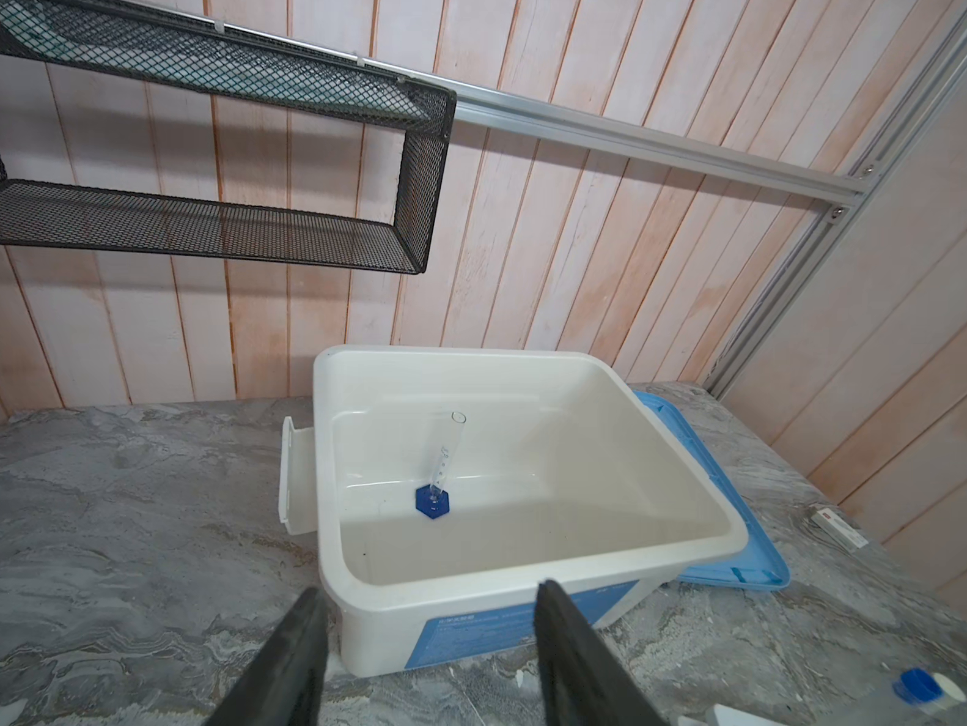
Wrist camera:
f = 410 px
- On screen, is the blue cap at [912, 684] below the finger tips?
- Yes.
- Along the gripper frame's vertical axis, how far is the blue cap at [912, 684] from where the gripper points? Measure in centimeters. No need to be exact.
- In gripper coordinates, the vertical correction needed to align with the blue cap at [912, 684] is 20 cm down.
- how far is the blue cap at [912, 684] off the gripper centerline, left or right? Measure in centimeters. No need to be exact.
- Just about 31 cm to the right.
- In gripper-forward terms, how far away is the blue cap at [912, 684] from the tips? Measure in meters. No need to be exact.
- 0.09 m in the pointing direction.
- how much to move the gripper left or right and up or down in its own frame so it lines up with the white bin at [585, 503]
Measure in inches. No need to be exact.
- Go 7 in to the right and 10 in down.
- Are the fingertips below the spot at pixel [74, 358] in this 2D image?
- Yes.
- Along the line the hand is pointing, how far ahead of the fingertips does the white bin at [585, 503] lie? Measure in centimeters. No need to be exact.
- 30 cm from the fingertips.
